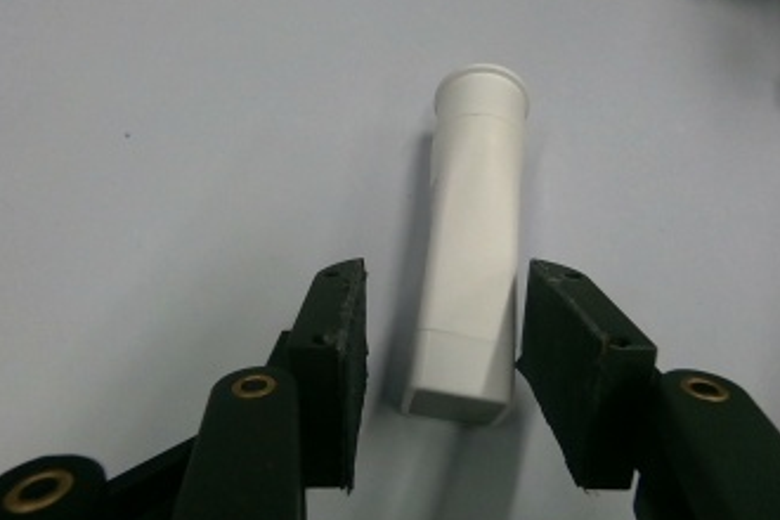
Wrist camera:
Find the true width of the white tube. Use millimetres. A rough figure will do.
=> 19mm
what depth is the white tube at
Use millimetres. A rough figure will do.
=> 94mm
